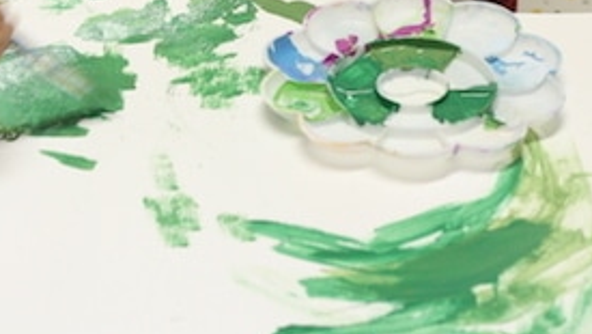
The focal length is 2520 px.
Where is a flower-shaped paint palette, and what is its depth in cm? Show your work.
Location: (414, 85)
Edges: (265, 78), (562, 89)
Size in the image = √((562 − 265)² + (89 − 78)²) = 297 px
Actual size ≈ 16.9 cm
Distance = focal length × actual size ÷ size in the image = 2520 × 16.9 ÷ 297 = 143.4 cm
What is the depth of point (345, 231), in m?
1.358
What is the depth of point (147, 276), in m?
1.332
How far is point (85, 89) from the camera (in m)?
1.446
